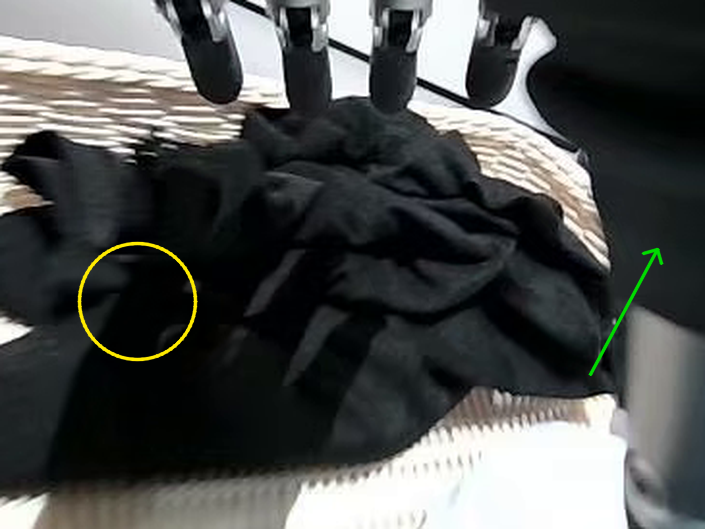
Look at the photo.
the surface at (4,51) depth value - 24 cm.
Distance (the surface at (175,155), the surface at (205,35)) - 11 cm.
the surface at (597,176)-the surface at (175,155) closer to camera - The surface at (597,176).
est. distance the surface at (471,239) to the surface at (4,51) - 21 cm.
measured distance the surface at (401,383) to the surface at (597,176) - 19 cm.
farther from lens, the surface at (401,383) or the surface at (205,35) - The surface at (401,383).
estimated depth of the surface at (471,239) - 28 cm.
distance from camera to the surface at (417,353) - 25 cm.
